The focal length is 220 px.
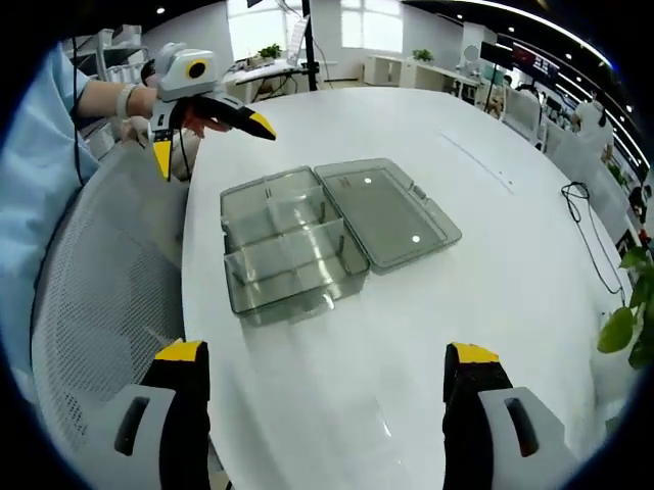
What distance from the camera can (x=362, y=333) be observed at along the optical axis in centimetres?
18.3

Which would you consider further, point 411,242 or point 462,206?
point 462,206

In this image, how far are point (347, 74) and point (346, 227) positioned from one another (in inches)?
201.63

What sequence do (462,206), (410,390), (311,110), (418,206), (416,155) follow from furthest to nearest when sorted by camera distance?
(311,110), (416,155), (462,206), (418,206), (410,390)

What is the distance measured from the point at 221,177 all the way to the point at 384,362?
14.70 inches

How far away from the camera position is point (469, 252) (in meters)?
0.23

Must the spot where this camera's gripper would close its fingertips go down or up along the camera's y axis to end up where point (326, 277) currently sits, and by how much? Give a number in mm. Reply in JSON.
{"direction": "up", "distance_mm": 34}

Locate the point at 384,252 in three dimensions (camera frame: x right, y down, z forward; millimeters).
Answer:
(53, 3, 197)

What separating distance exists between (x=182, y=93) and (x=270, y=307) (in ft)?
0.91

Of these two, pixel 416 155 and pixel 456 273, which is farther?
pixel 416 155

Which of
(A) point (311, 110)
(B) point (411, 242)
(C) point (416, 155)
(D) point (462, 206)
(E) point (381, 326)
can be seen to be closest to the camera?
(E) point (381, 326)

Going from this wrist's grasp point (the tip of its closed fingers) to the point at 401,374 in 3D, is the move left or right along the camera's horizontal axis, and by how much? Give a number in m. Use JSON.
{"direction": "right", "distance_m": 0.060}

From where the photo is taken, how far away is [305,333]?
18.5 cm

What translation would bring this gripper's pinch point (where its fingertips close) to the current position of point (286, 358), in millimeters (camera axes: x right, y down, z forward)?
(-40, 34, 45)

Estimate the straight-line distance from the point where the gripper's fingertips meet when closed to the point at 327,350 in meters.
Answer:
0.06

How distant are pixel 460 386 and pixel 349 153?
373 millimetres

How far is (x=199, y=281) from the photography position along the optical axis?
21.7 centimetres

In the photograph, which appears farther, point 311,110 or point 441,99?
point 441,99

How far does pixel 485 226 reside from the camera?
25.2 centimetres

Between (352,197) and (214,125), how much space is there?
0.750 feet

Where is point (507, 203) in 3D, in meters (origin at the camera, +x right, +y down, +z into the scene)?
(0.323, -0.083, 0.282)

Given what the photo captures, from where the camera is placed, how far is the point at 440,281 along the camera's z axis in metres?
0.21

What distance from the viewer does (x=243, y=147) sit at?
40.0cm

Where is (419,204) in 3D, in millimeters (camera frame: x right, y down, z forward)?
(111, -55, 242)

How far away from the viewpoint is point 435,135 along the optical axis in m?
0.43

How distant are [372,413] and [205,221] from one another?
30.8cm

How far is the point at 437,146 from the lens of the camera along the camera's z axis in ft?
1.27
